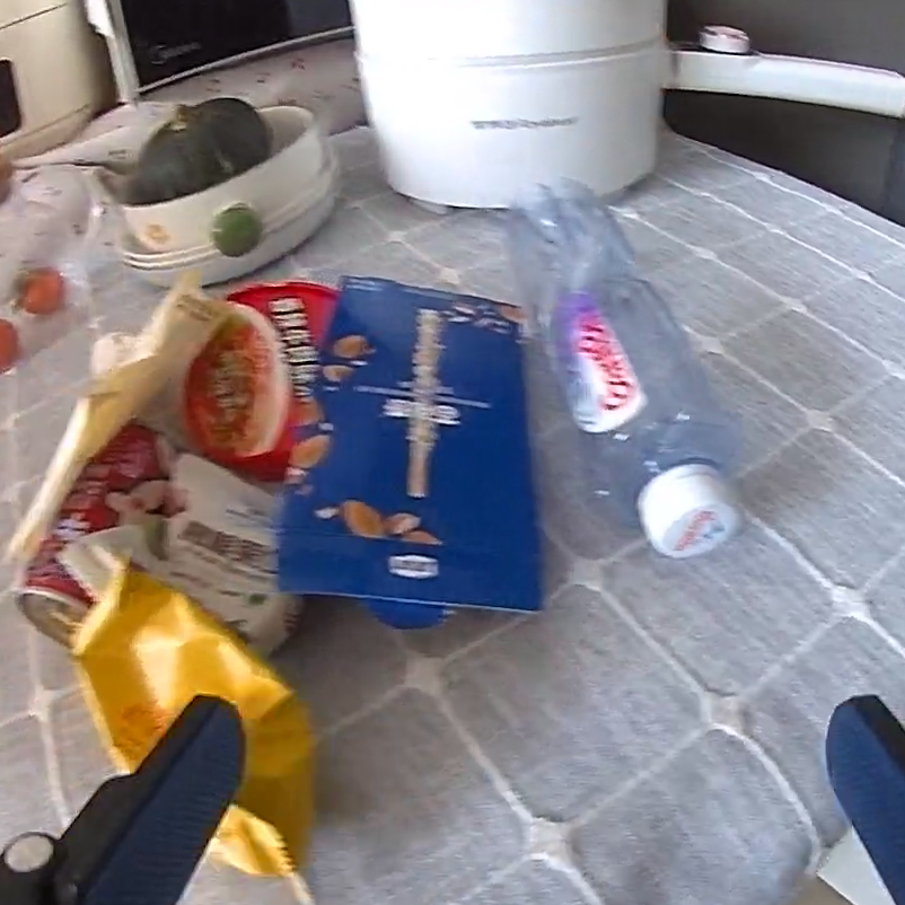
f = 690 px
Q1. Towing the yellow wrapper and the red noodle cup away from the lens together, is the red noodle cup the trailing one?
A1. No.

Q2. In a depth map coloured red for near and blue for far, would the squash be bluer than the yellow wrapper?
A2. Yes.

